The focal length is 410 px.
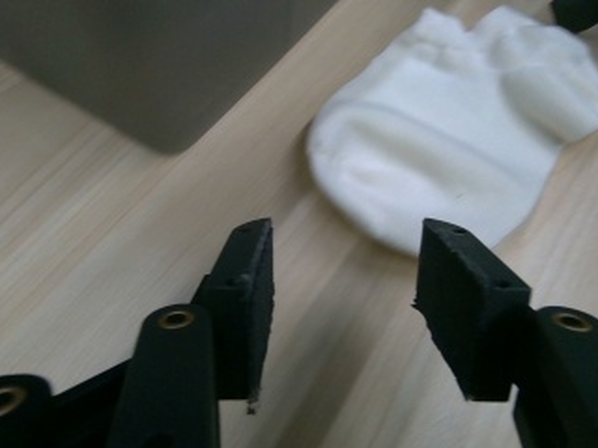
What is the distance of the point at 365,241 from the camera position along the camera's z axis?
0.142 meters

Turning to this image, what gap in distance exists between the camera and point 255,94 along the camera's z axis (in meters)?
0.166

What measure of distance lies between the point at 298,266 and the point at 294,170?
0.037 m

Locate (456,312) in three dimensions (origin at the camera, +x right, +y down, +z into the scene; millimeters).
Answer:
(32, 18, 80)

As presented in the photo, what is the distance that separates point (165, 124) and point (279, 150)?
0.042 meters

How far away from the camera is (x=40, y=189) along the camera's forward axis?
0.144m

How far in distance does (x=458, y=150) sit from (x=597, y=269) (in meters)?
0.065

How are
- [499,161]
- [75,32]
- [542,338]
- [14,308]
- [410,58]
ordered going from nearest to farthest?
[542,338], [75,32], [14,308], [499,161], [410,58]

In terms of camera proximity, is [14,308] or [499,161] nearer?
[14,308]

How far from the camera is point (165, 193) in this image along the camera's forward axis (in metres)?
0.146

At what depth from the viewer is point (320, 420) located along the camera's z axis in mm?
117

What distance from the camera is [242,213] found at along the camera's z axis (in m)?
0.144

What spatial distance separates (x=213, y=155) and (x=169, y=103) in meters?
0.030

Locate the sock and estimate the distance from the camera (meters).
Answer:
(458,140), 0.149 meters

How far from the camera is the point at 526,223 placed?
14.7 cm

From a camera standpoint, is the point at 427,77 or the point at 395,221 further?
the point at 427,77

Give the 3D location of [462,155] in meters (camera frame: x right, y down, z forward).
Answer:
(0.058, -0.024, 0.143)

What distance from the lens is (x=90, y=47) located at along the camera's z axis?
107 mm
